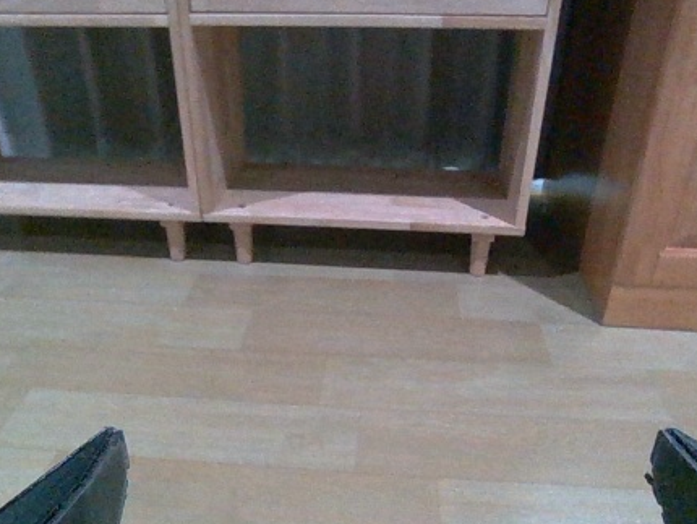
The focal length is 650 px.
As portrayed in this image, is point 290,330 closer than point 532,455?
No

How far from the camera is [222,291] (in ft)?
3.868

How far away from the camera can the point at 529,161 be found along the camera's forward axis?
43.05 inches

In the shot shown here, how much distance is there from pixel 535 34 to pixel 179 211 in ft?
2.267

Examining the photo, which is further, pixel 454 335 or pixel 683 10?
pixel 454 335

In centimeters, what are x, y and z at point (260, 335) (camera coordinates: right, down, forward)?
(-14.7, 12.2, 106.7)

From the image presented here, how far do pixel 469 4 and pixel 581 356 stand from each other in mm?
569

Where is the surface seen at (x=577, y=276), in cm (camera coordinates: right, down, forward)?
(43.5, 2.9, 123.5)

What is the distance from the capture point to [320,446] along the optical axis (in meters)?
0.848

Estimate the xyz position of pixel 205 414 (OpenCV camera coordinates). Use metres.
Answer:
(-0.203, 0.216, 0.896)

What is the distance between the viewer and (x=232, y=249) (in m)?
1.326

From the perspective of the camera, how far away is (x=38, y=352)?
39.62 inches

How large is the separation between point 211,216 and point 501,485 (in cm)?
71.6

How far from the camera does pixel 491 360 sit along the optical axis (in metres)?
1.019

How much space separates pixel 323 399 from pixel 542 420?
31.2 centimetres

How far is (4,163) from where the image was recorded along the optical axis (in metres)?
1.409

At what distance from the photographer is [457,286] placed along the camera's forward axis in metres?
1.212

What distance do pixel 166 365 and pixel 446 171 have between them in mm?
733

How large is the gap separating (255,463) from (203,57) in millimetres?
678

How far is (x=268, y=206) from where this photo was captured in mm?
1247
